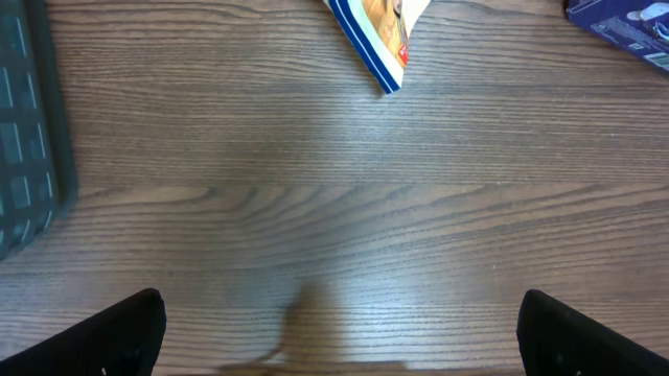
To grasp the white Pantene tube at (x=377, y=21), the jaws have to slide right.
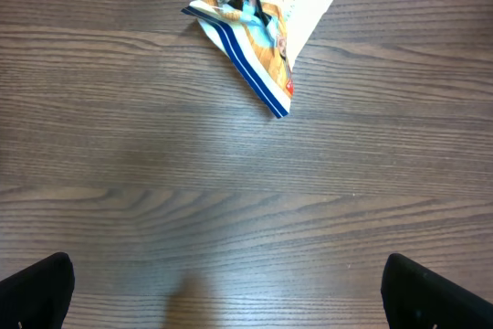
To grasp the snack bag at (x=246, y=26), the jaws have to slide right.
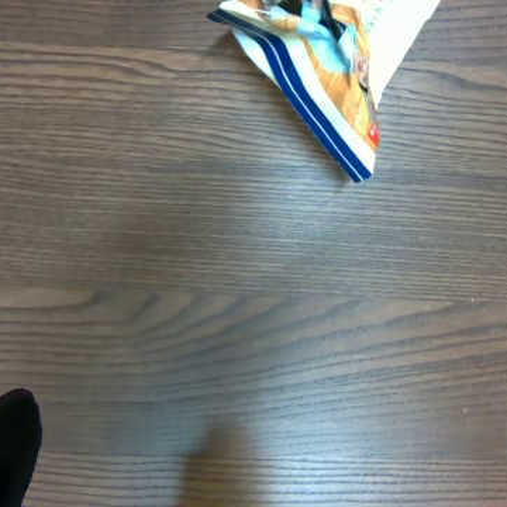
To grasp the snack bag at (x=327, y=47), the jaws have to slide right.
